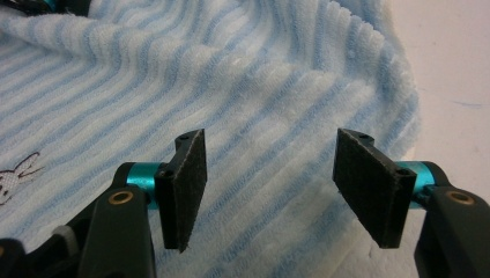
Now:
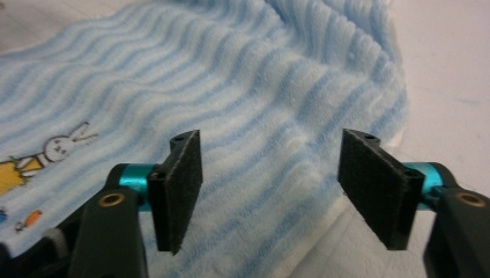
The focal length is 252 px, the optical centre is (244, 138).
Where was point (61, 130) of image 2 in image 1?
out of view
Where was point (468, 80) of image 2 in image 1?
[471, 78]
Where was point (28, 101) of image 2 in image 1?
out of view
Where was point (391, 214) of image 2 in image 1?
on the gripper
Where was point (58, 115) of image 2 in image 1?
out of view
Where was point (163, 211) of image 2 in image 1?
on the gripper
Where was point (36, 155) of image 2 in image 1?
out of view
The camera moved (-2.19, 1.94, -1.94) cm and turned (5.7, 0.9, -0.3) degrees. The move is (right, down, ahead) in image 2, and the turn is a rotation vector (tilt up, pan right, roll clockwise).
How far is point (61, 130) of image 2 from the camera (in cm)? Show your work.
In image 1: out of view, so can't triangulate
Depth by eye ≈ 13.8 cm
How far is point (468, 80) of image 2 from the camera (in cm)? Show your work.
In image 1: (471, 78)
Lens distortion: small
Corrected for the turn = (471, 78) rotated by (-5.7, -0.9, 0.3) degrees = (460, 106)
Disparity in y = 106 - 80 = 26 px
Pixels from centre = 106 - 138 = -32 px
Depth = (focal length × move down - pixels from centre × move ahead) / disparity = (252 × 1.94 - (-32) × (-1.94)) / 26 = (488.88 - 62.08) / 26 = 426.8 / 26 = 16.4 cm
